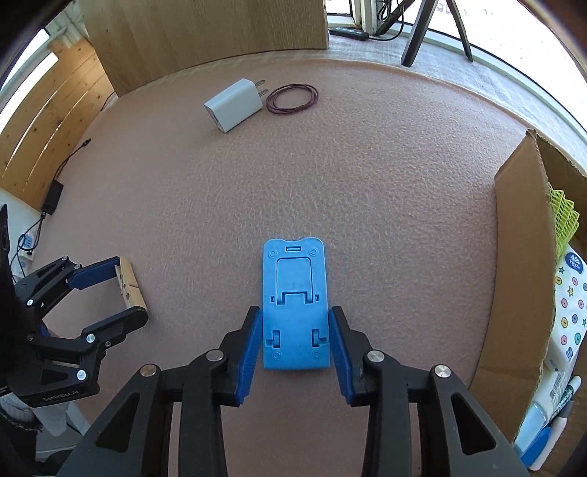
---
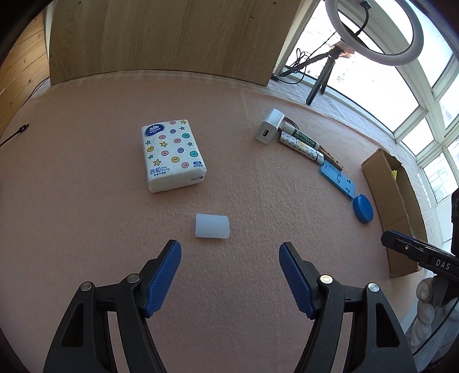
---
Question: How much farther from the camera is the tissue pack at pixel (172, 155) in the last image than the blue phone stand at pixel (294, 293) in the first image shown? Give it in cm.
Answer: 2.8 cm

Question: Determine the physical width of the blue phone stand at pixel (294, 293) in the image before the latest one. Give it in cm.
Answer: 3.7 cm

